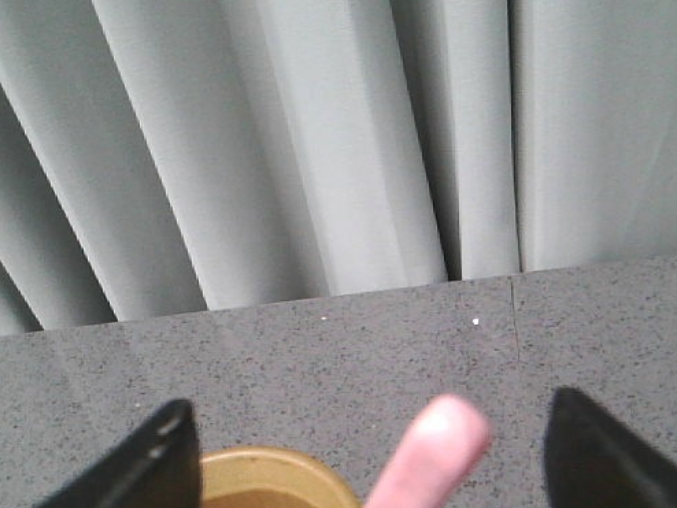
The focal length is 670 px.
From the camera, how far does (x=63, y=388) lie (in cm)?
48.6

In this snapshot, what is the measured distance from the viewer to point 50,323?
1.870ft

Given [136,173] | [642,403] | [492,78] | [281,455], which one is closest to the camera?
[281,455]

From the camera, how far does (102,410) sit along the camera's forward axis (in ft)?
1.483

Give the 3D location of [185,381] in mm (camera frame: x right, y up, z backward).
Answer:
(-102, -85, -457)

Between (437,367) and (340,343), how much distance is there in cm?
7.6

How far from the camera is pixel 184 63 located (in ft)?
1.461

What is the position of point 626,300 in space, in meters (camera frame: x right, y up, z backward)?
(0.181, -0.029, -0.417)

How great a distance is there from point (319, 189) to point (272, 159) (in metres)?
0.046

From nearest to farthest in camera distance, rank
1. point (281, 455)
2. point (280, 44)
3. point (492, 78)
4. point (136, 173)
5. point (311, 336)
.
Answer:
1. point (281, 455)
2. point (492, 78)
3. point (280, 44)
4. point (311, 336)
5. point (136, 173)

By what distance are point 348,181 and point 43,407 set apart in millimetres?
259

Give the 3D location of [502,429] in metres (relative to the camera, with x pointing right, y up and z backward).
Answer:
(0.085, -0.091, -0.347)

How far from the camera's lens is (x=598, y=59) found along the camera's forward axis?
401 mm

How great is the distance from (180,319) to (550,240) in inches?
11.17

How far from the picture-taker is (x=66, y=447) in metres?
0.427

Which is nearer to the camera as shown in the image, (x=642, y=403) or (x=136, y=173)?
(x=642, y=403)

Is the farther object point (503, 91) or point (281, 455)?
point (503, 91)

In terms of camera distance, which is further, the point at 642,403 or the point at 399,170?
the point at 399,170

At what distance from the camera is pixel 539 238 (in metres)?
0.457

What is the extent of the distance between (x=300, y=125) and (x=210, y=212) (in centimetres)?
9.3

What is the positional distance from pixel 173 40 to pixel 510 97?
0.216m

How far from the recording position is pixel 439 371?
40.2 cm

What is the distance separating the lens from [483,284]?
47.2 cm
